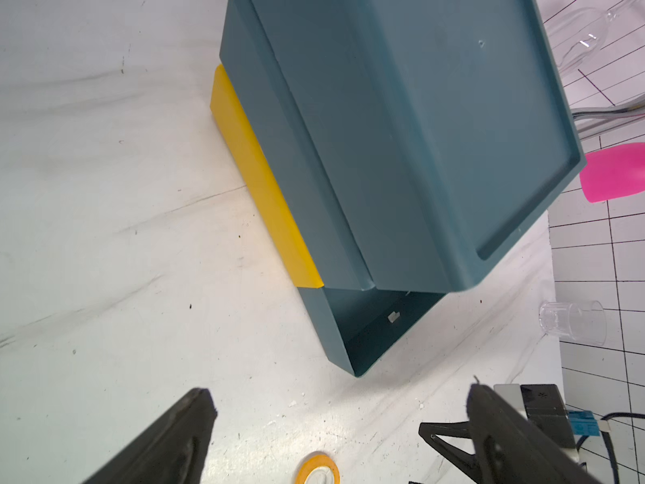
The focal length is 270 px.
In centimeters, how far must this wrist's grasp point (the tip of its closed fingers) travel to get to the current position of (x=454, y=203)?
9.5

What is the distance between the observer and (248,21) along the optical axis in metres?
0.168

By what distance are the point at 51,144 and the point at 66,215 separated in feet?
0.183

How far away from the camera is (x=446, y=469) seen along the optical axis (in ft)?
1.363

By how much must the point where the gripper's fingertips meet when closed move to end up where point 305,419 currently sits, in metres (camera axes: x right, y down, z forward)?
(-0.021, 0.140, 0.216)

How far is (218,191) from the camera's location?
288 mm

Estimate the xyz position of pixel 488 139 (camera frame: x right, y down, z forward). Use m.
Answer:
(0.091, -0.053, 0.147)

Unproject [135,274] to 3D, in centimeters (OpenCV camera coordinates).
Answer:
(-16.7, 2.7, 24.6)

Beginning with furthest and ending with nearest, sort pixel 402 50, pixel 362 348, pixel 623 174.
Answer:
pixel 623 174 → pixel 362 348 → pixel 402 50

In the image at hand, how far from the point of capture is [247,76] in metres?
0.195

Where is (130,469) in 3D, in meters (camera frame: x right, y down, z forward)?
(-0.044, 0.049, 0.063)

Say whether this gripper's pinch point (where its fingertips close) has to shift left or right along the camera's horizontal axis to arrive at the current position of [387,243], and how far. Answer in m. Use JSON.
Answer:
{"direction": "right", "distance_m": 0.035}

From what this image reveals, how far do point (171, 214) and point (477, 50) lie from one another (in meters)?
0.270

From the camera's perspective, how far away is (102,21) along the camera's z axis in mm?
255

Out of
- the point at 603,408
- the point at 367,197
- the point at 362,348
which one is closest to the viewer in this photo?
the point at 367,197

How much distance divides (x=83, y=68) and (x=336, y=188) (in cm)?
25.6

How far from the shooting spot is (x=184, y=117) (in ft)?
0.918

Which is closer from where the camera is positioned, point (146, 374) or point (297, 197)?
point (297, 197)

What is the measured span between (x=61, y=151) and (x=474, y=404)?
32.6cm

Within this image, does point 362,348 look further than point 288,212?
Yes

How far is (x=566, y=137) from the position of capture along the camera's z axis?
0.661 feet

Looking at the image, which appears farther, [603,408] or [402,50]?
[603,408]

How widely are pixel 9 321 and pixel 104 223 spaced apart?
0.289ft

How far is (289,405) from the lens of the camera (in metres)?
0.304

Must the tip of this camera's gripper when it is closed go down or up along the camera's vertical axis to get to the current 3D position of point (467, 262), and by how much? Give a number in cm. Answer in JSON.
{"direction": "up", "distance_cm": 4.2}

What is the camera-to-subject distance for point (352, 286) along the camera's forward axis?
20.3cm

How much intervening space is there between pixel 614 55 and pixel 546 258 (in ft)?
1.301
